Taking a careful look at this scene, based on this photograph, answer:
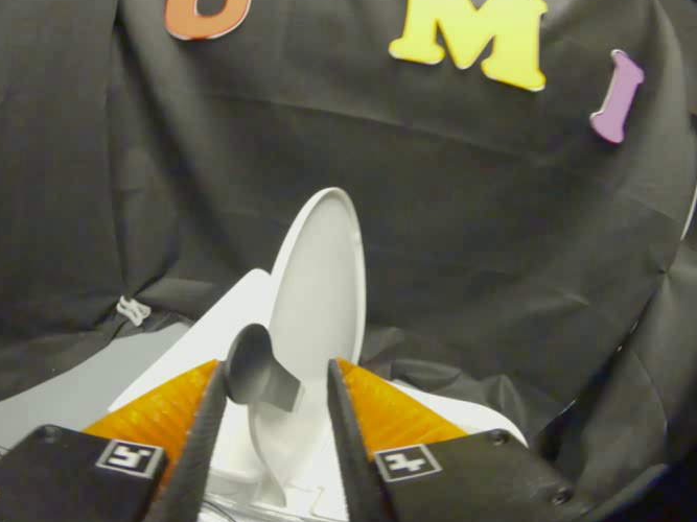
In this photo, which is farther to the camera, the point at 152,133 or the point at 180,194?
the point at 180,194

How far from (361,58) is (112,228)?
103.4 centimetres

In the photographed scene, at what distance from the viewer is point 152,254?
112.1 centimetres

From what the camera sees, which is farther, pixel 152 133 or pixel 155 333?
pixel 155 333

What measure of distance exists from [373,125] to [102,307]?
3.930 ft

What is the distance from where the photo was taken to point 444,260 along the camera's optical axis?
3.215 ft

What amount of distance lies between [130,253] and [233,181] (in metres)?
0.533

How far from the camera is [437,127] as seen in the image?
77.4 centimetres

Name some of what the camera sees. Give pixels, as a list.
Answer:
- lid (321, 289)

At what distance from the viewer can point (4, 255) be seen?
60.9cm

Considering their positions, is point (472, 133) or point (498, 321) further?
point (498, 321)

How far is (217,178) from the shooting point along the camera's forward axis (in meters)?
0.990

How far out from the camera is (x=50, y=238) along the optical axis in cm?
75.6

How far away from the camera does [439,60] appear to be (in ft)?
2.159

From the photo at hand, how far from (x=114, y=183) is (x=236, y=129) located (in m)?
0.497

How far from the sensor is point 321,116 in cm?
82.3

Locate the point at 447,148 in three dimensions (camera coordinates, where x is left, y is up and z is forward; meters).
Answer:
(-0.267, 0.321, 0.798)

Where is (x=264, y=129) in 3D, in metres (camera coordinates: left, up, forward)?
(0.231, 0.432, 0.879)
